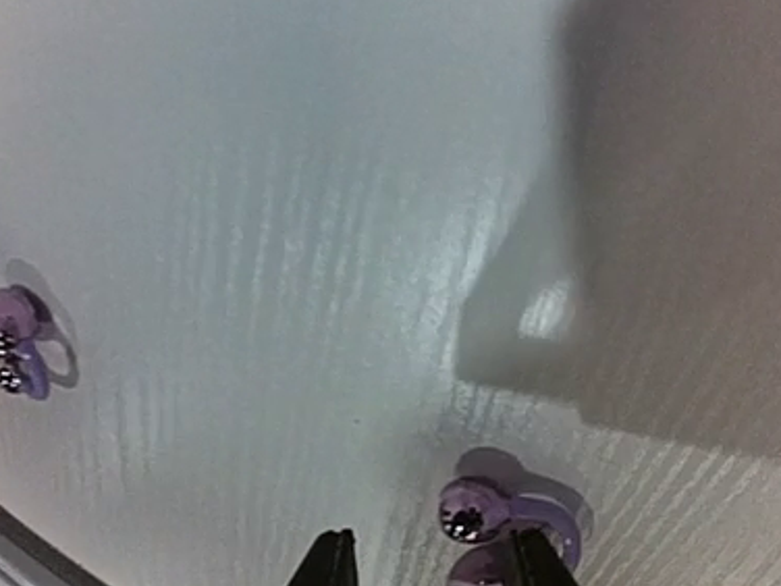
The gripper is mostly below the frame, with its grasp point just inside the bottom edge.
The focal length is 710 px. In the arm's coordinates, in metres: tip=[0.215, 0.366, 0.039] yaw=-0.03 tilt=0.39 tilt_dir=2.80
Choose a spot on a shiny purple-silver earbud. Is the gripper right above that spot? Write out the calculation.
Shiny purple-silver earbud: pixel (5, 321)
Going straight down, the gripper lands at: (490, 440)
Gap right in the picture: about -0.110 m
Gap up in the picture: about 0.010 m
Picture right, in the arm's axes = (cos(yaw), sin(yaw)) = (cos(-0.03), sin(-0.03)) = (1.000, -0.030)
Picture up, in the arm's axes = (-sin(yaw), cos(yaw)) = (0.030, 1.000)
Move = gap right * picture right + gap up * picture up = -0.110 * (1.000, -0.030) + 0.010 * (0.030, 1.000) = (-0.110, 0.013) m
Goal = tip + move = (0.215, 0.366) + (-0.110, 0.013) = (0.105, 0.379) m
Length of the move = sqrt((-0.110)^2 + 0.013^2) = 0.111 m
Lined up (within 0.02 m)? 0.111 >= 0.02, so no
